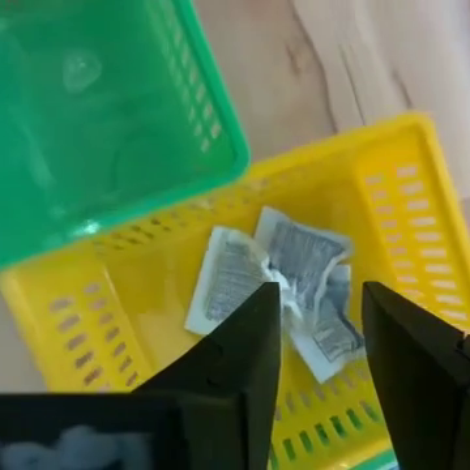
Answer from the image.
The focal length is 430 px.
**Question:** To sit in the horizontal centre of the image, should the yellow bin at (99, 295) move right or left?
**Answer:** right

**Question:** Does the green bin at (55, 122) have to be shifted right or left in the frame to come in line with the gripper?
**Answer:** right

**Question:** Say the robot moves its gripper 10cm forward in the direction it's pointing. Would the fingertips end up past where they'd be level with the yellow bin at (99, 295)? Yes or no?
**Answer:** yes

